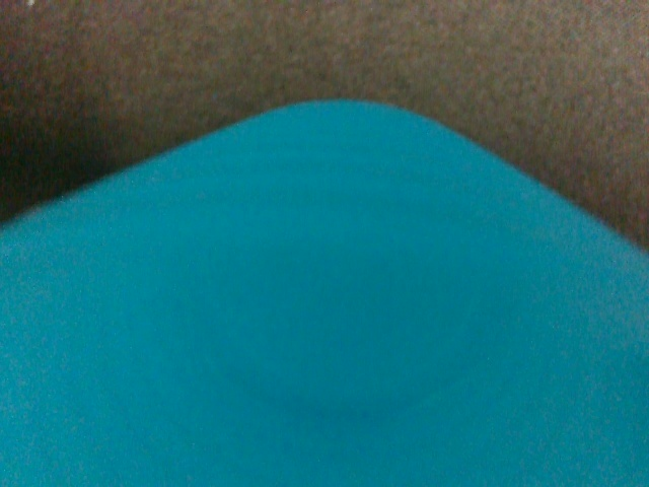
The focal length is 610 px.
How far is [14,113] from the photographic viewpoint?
106 millimetres

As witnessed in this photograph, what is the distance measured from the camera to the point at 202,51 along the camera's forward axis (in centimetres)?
10.5

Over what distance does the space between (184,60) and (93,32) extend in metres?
0.02

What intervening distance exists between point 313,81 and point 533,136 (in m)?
0.04

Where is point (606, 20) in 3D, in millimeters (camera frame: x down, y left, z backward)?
(-37, -47, -104)

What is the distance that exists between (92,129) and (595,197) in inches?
3.37

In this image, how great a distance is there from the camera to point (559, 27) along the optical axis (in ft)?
0.34

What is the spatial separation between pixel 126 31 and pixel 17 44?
0.061 ft

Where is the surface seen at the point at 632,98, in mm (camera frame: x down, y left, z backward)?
(-24, -51, -104)

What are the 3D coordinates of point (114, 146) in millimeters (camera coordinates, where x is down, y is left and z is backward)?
(-17, 36, -105)

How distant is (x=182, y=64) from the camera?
0.344 feet

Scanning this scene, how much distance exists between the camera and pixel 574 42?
0.340 feet

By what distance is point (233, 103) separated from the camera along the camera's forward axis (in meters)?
0.10

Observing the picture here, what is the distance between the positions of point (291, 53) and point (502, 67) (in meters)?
0.04

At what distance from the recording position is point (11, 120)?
10.6cm

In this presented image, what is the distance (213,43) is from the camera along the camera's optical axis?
0.10m

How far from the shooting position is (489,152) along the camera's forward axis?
104 mm

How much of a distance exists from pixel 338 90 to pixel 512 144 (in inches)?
1.21
